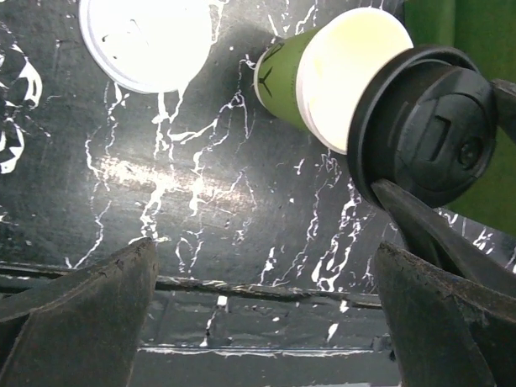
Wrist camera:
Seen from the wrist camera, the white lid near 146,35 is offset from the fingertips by 0.083m left.
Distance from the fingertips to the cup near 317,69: 0.117m.
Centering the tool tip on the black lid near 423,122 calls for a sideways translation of 0.074m right.
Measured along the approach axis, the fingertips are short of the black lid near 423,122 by 0.056m.
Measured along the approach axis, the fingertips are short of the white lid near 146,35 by 0.169m.
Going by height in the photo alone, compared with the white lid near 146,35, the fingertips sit lower.
